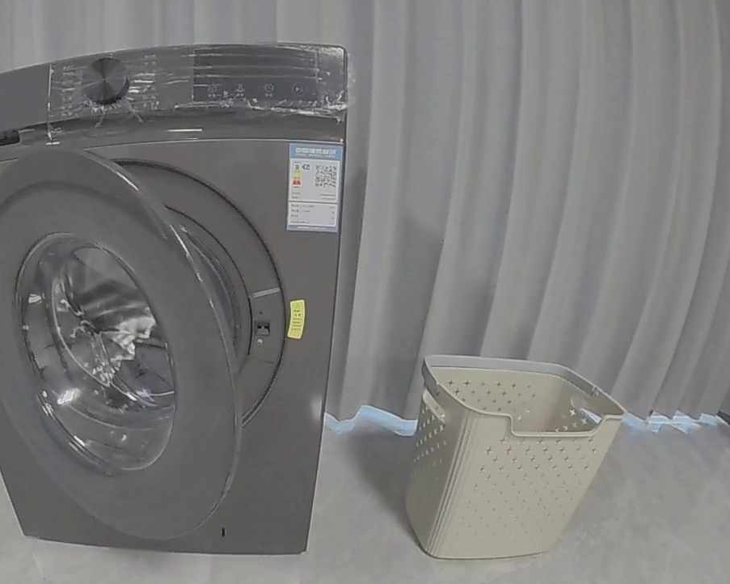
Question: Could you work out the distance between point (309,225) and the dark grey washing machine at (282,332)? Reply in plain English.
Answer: Best guess: 151 millimeters.

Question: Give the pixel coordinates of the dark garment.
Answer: I can't spot any dark garment.

